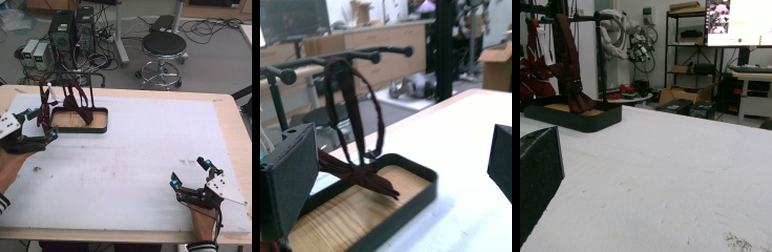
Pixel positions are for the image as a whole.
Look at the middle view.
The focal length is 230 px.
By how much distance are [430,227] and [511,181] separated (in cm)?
19.4

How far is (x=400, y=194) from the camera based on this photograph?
299mm

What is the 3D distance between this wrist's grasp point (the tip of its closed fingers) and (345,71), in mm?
126

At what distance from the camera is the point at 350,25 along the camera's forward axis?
9.473 ft

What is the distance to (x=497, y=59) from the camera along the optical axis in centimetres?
203.6

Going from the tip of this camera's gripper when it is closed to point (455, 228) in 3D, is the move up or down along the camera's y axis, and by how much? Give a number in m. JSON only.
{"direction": "down", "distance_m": 0.107}

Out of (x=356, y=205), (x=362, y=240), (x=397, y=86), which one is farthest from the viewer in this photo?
(x=397, y=86)

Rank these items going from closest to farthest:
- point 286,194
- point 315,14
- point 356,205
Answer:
1. point 286,194
2. point 356,205
3. point 315,14

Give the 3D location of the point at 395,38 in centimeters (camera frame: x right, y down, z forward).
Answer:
(13.7, -121.8, 316.4)

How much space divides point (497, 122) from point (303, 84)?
1739 millimetres

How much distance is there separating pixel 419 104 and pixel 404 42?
4.276 feet

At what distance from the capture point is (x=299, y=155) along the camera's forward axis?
80mm

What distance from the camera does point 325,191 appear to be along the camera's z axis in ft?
0.97

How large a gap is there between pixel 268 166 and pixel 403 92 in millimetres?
2607

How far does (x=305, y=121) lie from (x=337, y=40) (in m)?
0.71

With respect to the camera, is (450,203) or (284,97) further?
(284,97)

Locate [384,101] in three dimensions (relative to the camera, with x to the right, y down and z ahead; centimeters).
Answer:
(-2.0, -28.9, 267.6)

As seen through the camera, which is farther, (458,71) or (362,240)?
(458,71)

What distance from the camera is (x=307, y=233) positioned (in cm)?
25.6

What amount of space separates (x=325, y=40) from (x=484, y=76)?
60.17 inches

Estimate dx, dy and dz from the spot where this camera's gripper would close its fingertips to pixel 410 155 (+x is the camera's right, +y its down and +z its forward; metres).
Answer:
(0.036, 0.045, 0.285)

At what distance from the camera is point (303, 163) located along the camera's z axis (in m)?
0.08

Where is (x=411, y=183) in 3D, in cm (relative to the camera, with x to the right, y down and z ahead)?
(3.6, 8.0, 31.8)

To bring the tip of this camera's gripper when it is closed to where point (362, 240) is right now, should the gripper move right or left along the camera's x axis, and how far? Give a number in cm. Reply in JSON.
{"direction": "left", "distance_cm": 3.0}

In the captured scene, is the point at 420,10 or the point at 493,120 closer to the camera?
the point at 493,120

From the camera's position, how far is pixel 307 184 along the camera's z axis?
0.284ft

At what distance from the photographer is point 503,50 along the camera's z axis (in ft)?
6.74
